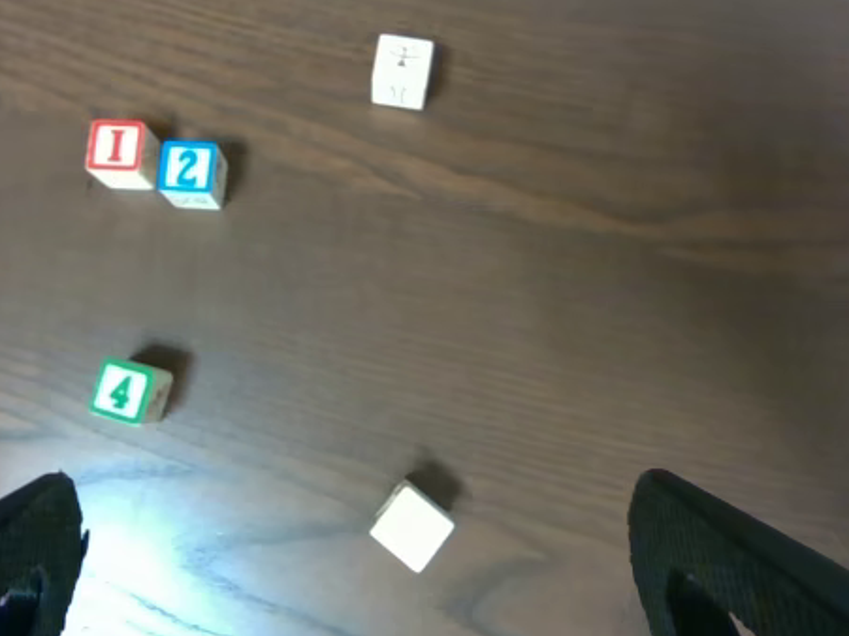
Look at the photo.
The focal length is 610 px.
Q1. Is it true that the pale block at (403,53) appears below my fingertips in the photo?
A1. no

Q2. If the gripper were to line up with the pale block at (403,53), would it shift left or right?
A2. right

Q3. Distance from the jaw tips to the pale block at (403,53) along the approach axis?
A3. 29.4 centimetres

